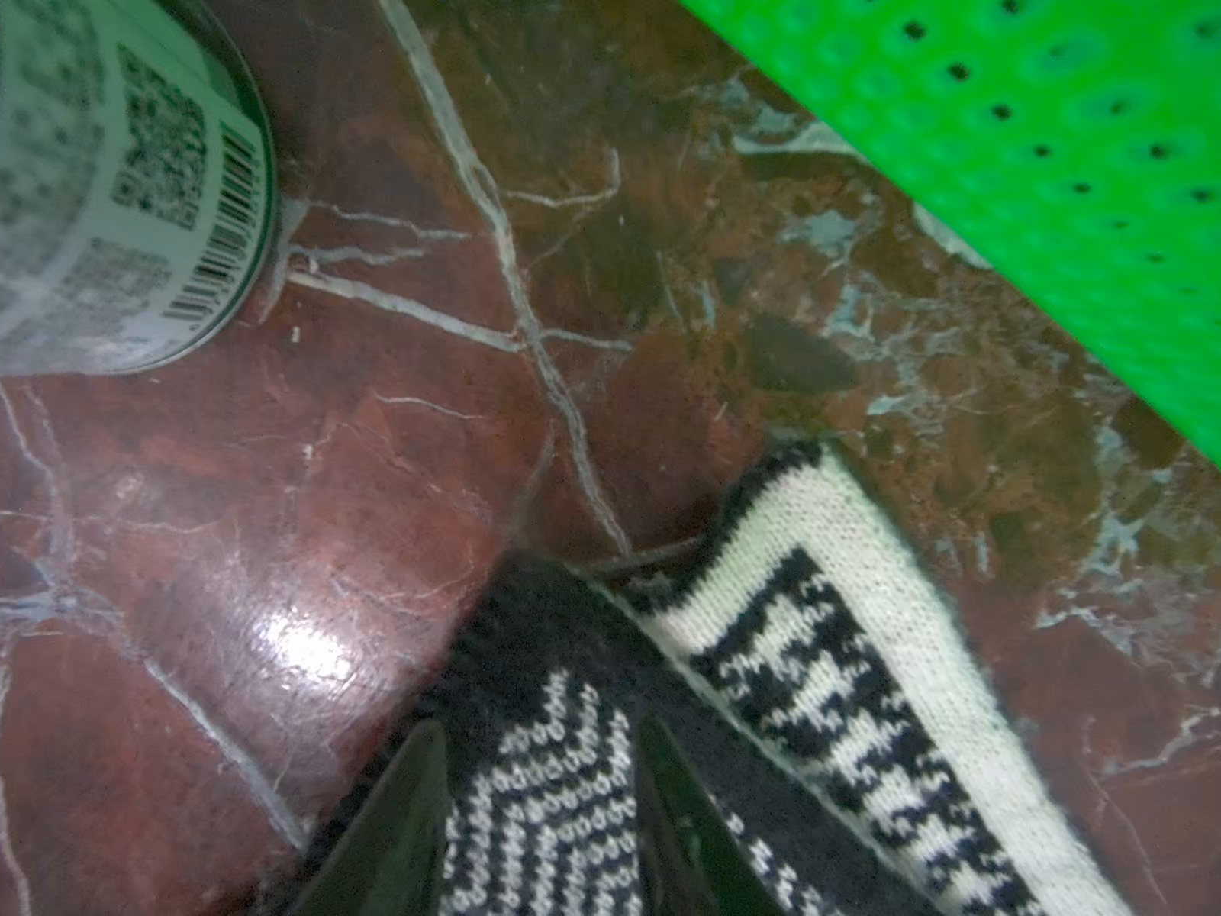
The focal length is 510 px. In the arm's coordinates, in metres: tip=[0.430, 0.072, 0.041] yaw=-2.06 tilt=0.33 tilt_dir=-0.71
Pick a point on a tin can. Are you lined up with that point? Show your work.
Tin can: at (42, 211)
Going straight down, the gripper lands at: (533, 678)
Offset right in the picture ≈ -0.057 m
Offset up in the picture ≈ 0.081 m
Picture right, in the arm's axes = (cos(yaw), sin(yaw)) = (cos(-2.06), sin(-2.06)) = (-0.470, -0.883)
Picture up, in the arm's axes = (-sin(yaw), cos(yaw)) = (0.883, -0.470)
Move = offset right × picture right + offset up × picture up = -0.057 × (-0.470, -0.883) + 0.081 × (0.883, -0.470) = (0.098, 0.012) m
Target = tip + move = (0.430, 0.072) + (0.098, 0.012) = (0.528, 0.084) m
Distance to move = √(0.098² + 0.012²) = 0.099 m
Lined up (within 0.02 m)? 0.099 ≥ 0.02, so no
